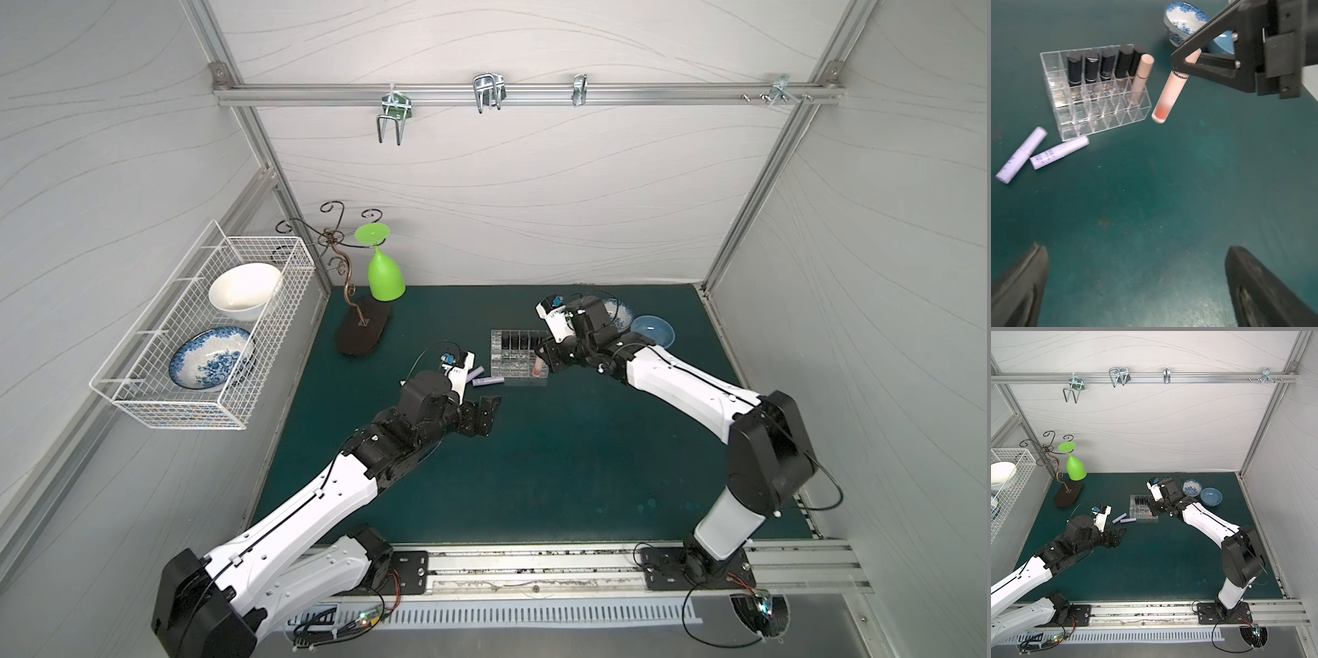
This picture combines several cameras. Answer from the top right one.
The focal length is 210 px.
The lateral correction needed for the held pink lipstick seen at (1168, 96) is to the right.
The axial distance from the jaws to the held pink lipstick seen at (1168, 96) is 157 millimetres.
